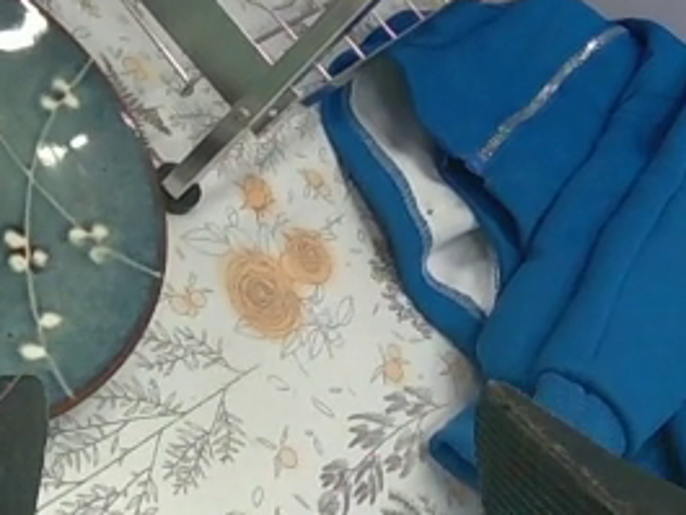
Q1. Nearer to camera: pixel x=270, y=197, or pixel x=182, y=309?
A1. Pixel x=182, y=309.

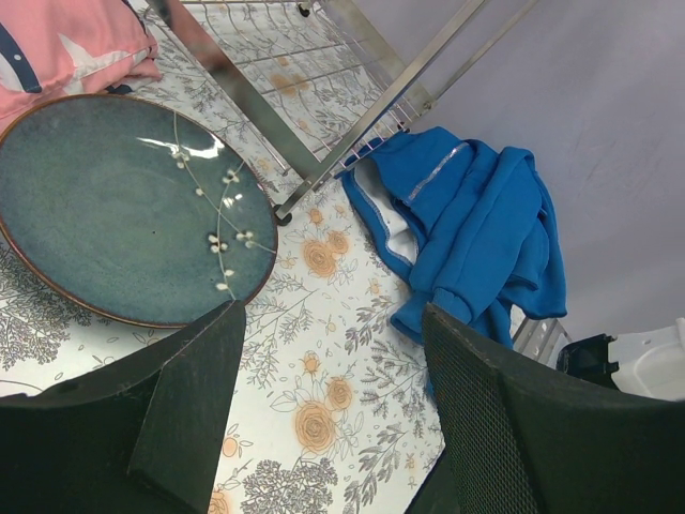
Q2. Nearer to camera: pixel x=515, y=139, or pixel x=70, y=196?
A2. Pixel x=70, y=196.

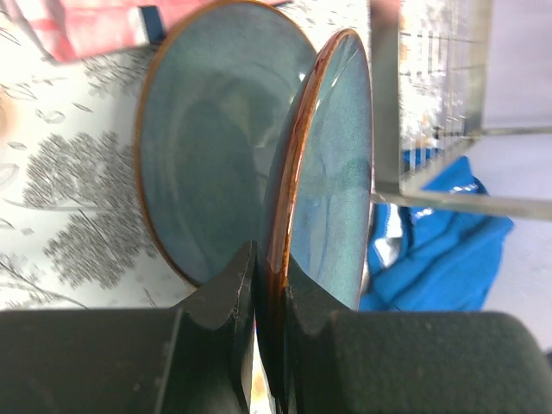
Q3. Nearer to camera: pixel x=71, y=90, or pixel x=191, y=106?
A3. Pixel x=71, y=90.

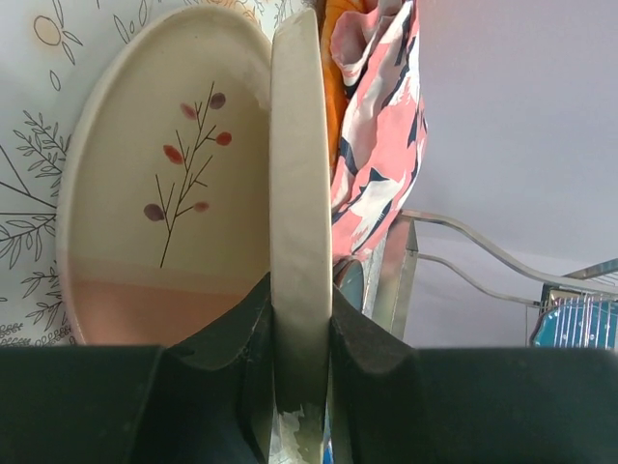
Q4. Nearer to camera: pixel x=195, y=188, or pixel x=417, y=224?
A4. Pixel x=195, y=188.

